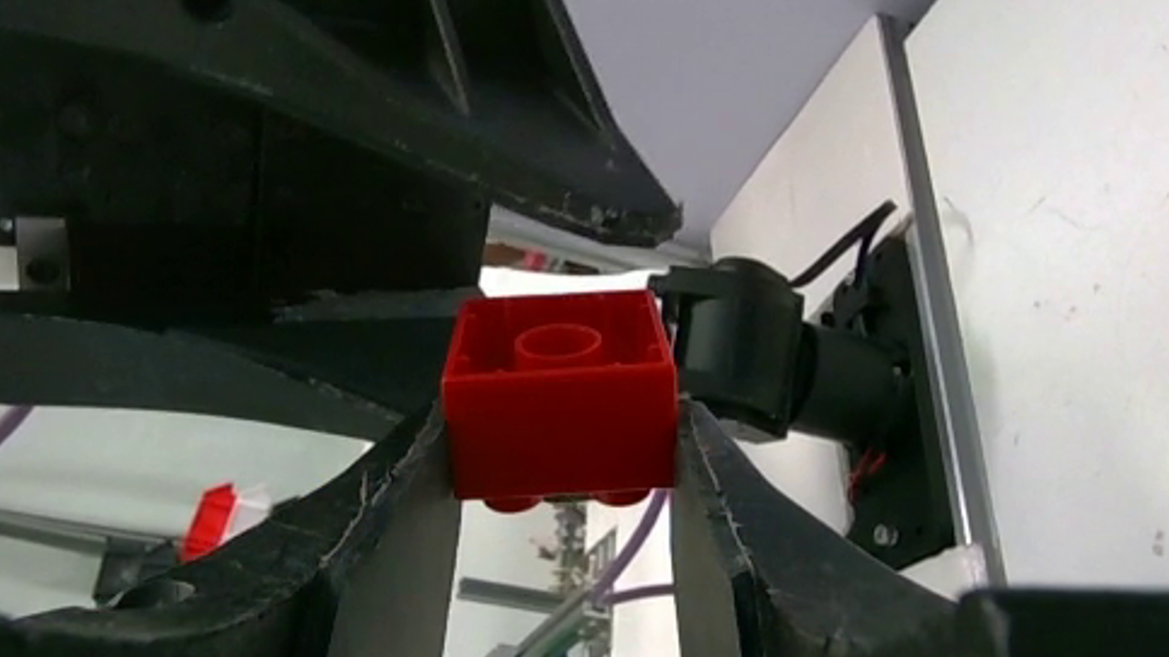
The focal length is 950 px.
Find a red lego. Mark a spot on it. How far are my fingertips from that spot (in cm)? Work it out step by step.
Where the fingertips would meet: at (567, 417), depth ~ 14.9 cm
Red lego: at (559, 382), depth ~ 12.6 cm
Forward = object depth - fingertip depth = 12.6 - 14.9 = -2.3 cm
Right of the fingertips ~ 0.0 cm
Down from the fingertips ~ -0.7 cm
Total distance = sqrt(forward**2 + right**2 + down**2) = sqrt((-2.3)**2 + 0.0**2 + (-0.7)**2) = 2.4 cm
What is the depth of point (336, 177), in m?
0.194
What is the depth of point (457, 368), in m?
0.133
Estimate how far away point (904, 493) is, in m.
0.499
